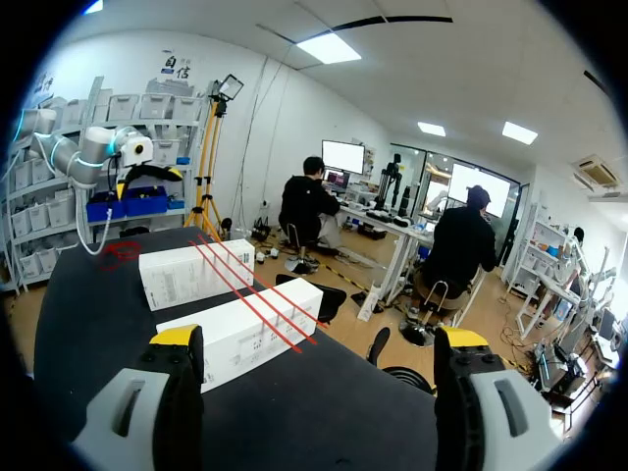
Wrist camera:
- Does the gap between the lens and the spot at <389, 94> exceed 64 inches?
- yes
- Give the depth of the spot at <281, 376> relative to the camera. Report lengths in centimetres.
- 28.8 centimetres, roughly.
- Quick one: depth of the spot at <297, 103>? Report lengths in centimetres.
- It's about 274.5 centimetres away.
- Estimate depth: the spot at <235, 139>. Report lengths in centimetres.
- 229.9 centimetres, roughly.
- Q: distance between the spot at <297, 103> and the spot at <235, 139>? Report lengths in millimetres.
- That's roughly 1218 millimetres.
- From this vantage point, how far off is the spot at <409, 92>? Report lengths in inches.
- About 94.2 inches.
